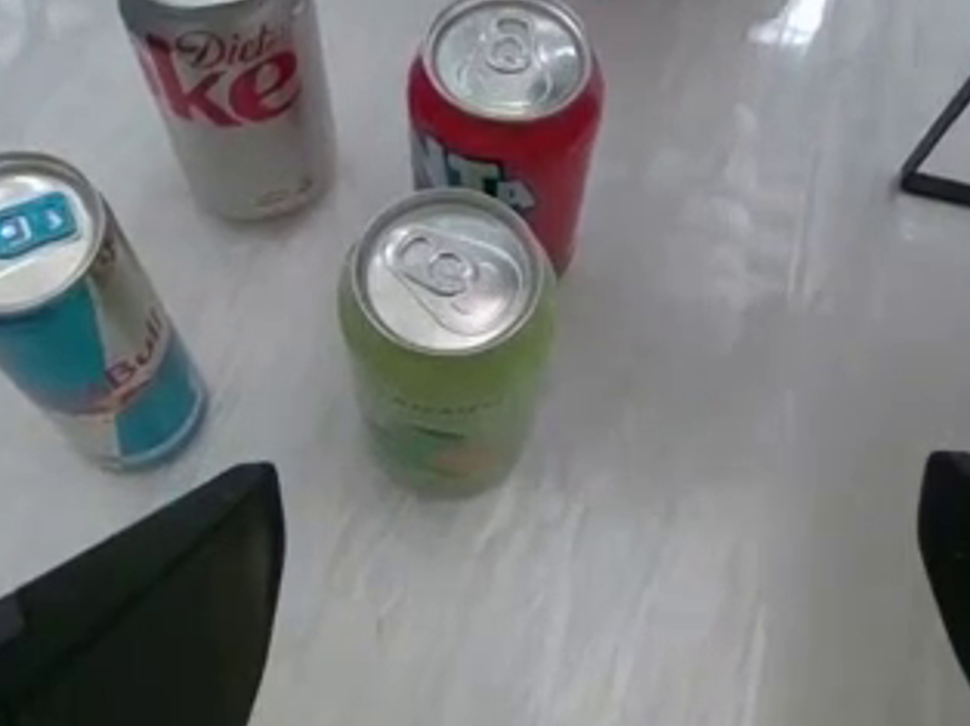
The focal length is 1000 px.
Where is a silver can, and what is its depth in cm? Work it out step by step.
Location: (227, 57)
Opposite edges: (144, 76), (315, 33)
Size in pixels = √((315 - 144)² + (76 - 33)²) = 176 px
Actual size ≈ 6.1 cm
Depth = focal length · actual size / size in pixels = 1000 · 6.1 / 176 = 34.7 cm
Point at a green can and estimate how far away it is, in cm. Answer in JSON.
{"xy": [452, 335], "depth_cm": 28.1}
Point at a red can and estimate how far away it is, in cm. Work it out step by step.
Location: (505, 118)
Opposite edges: (408, 102), (593, 140)
Size in pixels = √((593 - 408)² + (140 - 102)²) = 189 px
Actual size ≈ 6.1 cm
Depth = focal length · actual size / size in pixels = 1000 · 6.1 / 189 = 32.3 cm
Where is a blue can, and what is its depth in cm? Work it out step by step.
Location: (63, 307)
Opposite edges: (3, 374), (130, 247)
Size in pixels = √((130 - 3)² + (374 - 247)²) = 180 px
Actual size ≈ 5.3 cm
Depth = focal length · actual size / size in pixels = 1000 · 5.3 / 180 = 29.4 cm
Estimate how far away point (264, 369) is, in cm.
40.5
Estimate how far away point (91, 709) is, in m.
0.068
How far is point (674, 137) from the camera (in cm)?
46.6
